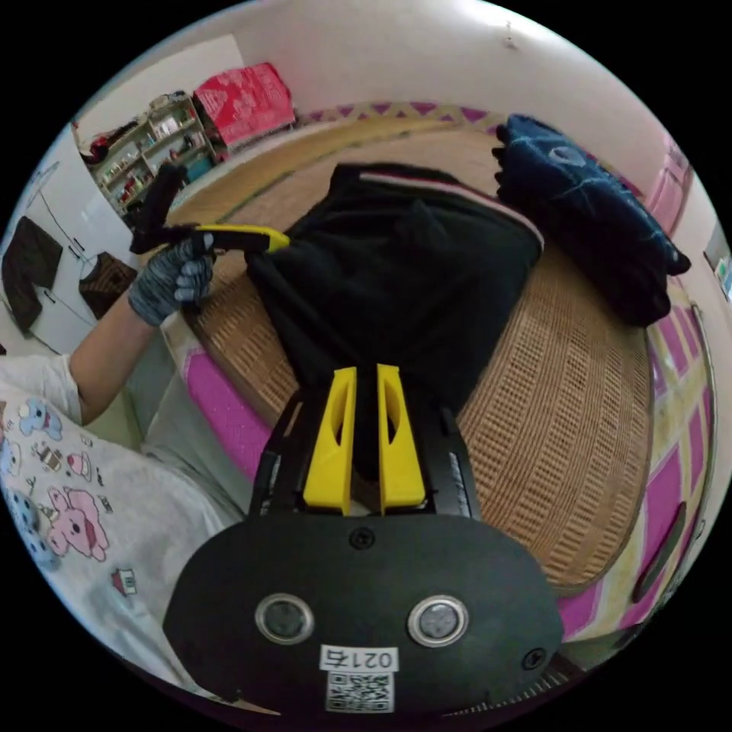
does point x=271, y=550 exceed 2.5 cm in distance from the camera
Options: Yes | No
Yes
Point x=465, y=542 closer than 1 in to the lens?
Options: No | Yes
No
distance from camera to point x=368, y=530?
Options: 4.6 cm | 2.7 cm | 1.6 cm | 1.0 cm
4.6 cm
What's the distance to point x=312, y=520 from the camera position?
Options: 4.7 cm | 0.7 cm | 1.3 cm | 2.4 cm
4.7 cm
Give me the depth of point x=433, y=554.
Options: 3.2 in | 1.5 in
1.5 in
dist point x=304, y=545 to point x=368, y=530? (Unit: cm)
1.7 cm
